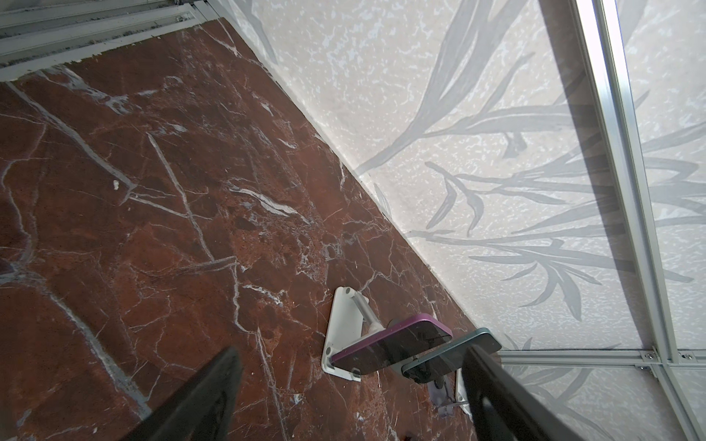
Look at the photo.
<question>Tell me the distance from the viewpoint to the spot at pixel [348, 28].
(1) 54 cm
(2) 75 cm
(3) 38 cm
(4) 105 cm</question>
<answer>3</answer>
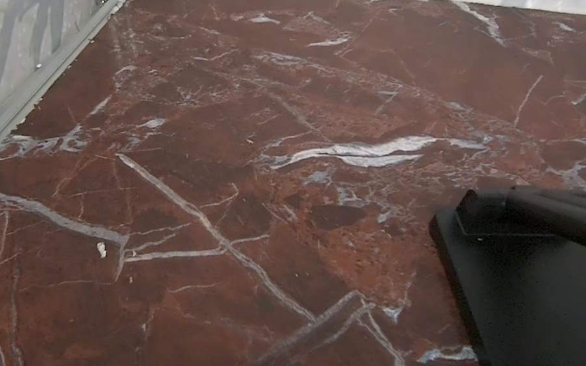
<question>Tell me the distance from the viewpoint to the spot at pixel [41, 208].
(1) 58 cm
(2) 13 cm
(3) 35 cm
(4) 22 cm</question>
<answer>4</answer>
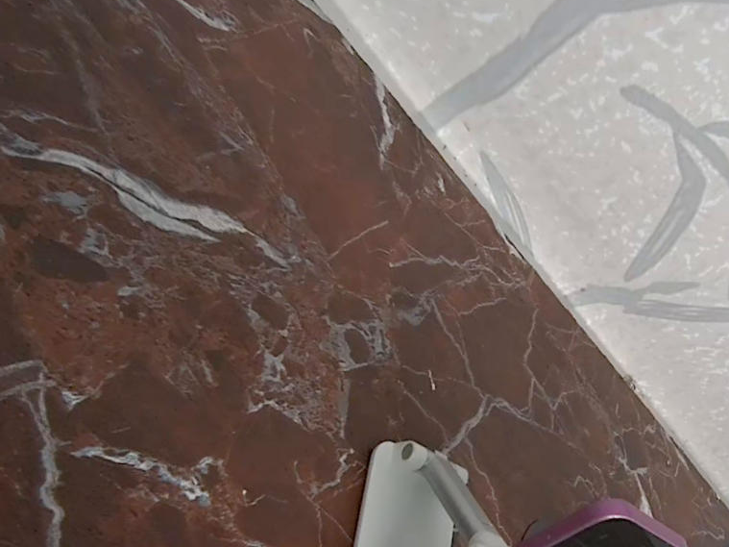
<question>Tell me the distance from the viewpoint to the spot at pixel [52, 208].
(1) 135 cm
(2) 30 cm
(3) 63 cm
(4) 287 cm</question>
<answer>2</answer>
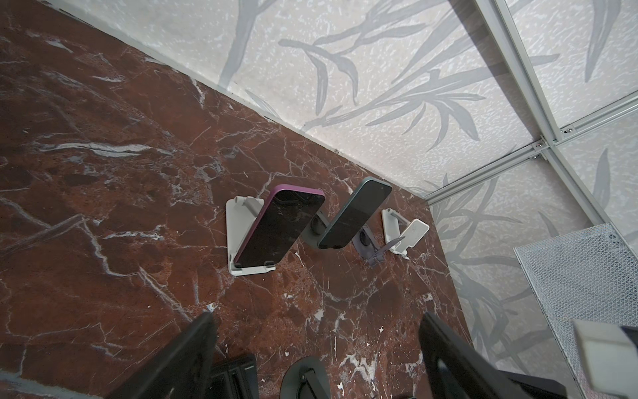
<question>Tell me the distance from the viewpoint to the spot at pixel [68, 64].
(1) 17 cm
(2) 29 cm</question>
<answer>2</answer>
